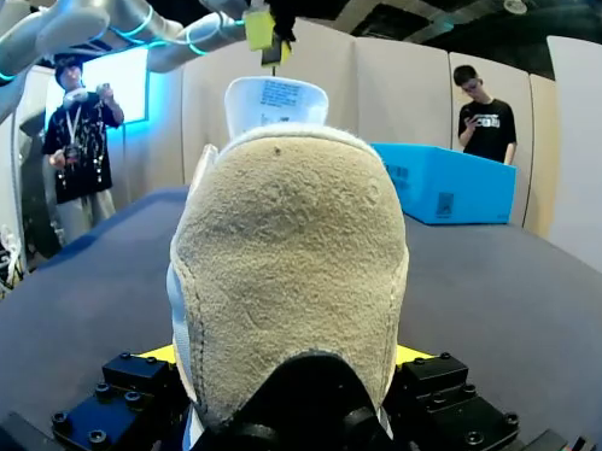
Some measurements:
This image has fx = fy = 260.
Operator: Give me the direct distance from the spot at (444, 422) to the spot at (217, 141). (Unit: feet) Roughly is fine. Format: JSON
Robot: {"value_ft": 6}
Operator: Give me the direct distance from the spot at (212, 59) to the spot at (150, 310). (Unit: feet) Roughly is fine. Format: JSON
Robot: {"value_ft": 6}
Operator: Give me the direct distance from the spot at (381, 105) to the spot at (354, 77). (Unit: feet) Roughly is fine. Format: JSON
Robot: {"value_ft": 1}
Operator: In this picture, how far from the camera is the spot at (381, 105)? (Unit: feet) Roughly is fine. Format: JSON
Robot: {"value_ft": 6}
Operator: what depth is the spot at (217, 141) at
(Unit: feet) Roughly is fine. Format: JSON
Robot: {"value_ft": 6}
